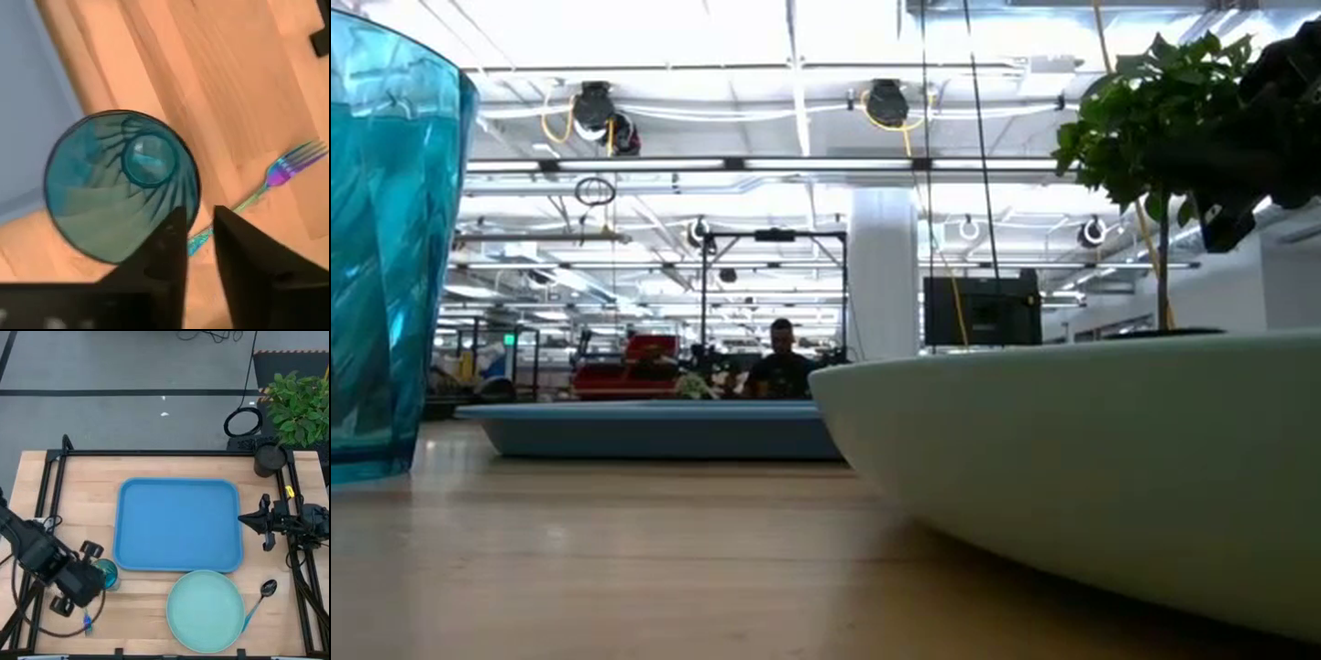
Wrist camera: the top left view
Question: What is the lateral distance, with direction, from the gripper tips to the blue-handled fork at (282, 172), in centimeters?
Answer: Right 10.4 cm.

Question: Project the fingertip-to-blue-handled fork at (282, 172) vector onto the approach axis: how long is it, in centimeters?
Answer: Roughly 20.0 cm.

